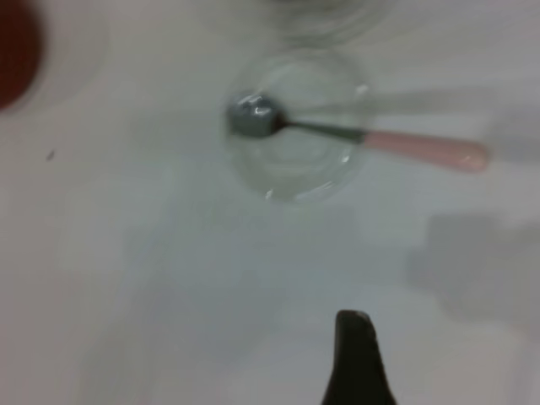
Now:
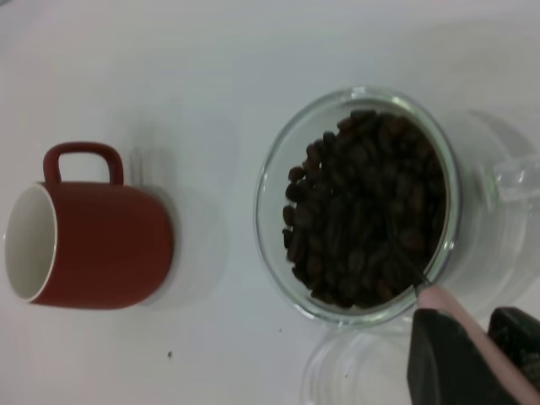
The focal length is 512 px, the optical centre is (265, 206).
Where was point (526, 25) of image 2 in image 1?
out of view
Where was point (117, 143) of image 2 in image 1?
out of view
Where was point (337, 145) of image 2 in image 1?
out of view
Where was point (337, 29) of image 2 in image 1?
out of view
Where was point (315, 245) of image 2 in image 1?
out of view
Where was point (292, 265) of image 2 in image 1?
out of view
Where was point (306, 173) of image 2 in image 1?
out of view
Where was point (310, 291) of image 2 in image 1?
out of view
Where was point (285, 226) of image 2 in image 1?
out of view
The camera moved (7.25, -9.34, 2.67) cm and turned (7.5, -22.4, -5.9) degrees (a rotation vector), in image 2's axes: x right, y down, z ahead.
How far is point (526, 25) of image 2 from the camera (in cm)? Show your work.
Same point in image 1: out of view, so can't triangulate
Estimated depth ≈ 22.9 cm
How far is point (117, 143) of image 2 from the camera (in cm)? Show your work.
Same point in image 1: out of view, so can't triangulate
Estimated depth ≈ 44.6 cm
